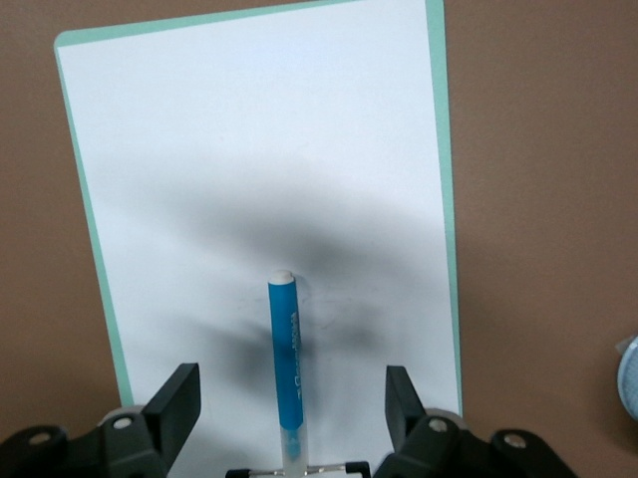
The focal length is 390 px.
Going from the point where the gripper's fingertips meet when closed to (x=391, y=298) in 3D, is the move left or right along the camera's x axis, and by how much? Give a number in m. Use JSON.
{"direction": "right", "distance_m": 0.053}

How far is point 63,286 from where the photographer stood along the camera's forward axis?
244 mm

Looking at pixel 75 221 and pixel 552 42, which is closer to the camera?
pixel 552 42

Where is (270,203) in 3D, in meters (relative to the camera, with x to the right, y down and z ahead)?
(-0.030, -0.022, 0.229)

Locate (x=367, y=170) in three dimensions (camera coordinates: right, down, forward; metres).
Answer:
(0.027, -0.041, 0.225)

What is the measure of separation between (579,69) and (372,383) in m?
0.22

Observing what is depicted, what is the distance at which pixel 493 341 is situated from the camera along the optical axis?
0.24m

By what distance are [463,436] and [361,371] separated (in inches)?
5.51

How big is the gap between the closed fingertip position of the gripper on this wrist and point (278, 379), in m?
0.08

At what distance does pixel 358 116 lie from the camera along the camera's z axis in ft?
0.72

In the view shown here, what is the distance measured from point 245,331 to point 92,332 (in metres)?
0.10

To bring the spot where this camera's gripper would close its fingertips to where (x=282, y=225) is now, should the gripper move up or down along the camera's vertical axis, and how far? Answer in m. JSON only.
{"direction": "up", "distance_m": 0.069}

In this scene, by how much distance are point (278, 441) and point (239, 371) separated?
0.05m

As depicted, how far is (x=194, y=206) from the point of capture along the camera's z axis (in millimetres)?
231

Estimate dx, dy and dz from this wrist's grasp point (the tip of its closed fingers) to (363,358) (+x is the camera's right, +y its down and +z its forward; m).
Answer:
(0.037, 0.014, 0.078)

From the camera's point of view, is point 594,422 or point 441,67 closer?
point 441,67

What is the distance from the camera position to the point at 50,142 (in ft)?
0.75

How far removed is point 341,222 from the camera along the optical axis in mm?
230

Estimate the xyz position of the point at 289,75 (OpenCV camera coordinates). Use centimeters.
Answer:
(-1.8, -9.4, 21.8)

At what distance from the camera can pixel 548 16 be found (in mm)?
210

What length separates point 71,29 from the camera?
21.9cm

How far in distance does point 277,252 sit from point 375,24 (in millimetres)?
141

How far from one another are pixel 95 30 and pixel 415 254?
0.23m

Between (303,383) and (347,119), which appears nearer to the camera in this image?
(347,119)

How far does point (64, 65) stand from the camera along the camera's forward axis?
222 mm
